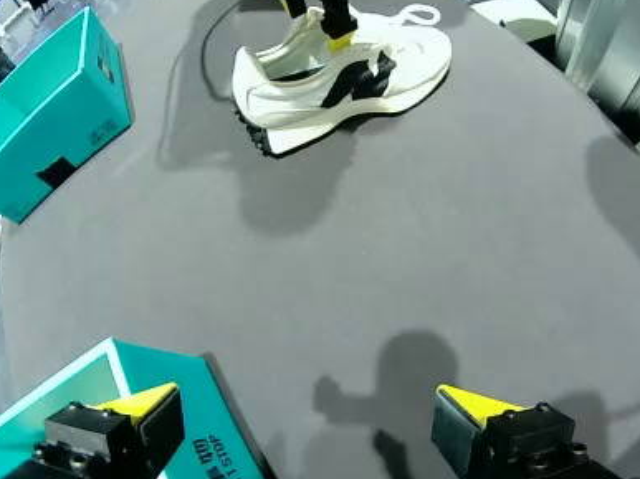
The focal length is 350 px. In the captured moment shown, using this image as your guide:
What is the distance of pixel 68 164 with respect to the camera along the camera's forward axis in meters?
0.462

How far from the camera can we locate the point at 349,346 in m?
0.310

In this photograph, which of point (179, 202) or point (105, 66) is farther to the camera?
point (105, 66)

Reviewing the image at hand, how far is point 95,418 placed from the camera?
6.1cm

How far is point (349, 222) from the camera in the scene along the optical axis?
358 mm

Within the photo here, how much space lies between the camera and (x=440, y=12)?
19.14 inches

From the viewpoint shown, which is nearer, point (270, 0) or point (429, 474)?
point (429, 474)

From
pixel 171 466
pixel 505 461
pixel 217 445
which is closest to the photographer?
pixel 505 461

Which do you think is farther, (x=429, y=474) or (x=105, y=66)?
(x=105, y=66)

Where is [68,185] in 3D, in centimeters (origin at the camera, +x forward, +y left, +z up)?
(47.3, 42.0, 9.9)

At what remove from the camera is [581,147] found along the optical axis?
34.6cm

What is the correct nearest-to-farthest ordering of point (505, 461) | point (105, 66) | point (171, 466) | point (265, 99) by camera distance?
point (505, 461) < point (171, 466) < point (265, 99) < point (105, 66)

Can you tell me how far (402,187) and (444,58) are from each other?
0.186 metres

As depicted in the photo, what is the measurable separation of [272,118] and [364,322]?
0.227 meters

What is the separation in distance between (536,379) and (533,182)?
0.214m

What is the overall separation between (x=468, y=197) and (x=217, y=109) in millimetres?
353

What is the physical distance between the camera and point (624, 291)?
273mm

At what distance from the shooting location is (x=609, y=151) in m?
0.338

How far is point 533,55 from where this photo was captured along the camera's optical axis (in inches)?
16.51

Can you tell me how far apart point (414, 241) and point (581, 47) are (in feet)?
2.241

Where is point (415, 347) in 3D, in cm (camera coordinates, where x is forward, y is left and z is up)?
(29.9, -8.7, -9.7)

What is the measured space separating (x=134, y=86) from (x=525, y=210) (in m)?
0.649

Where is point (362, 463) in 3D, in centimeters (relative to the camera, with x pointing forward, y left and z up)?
(26.5, -3.8, -19.9)
